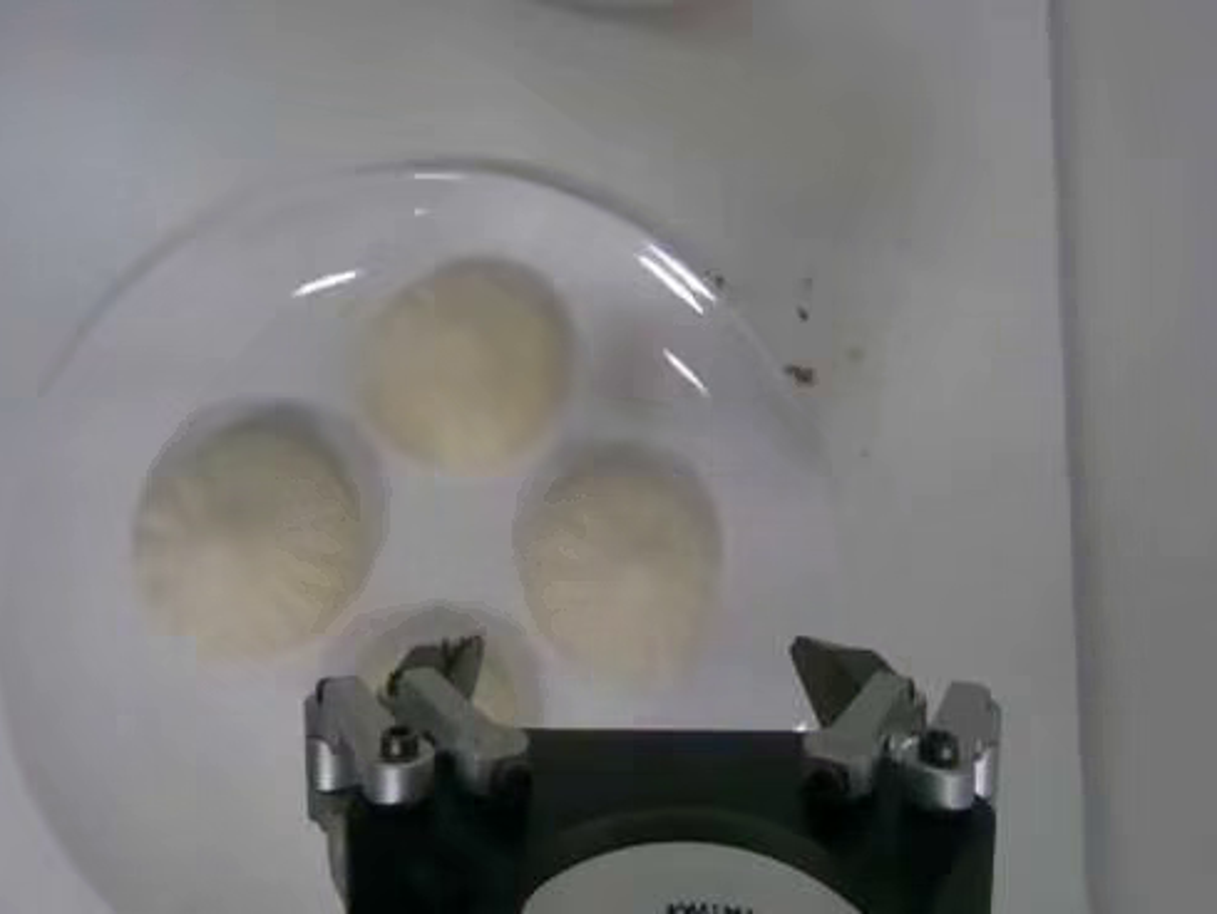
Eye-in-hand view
### How much is the width of the bun?
0.085 m

### how far the bun near (465, 366) from the plate near (98, 445)
0.136 m

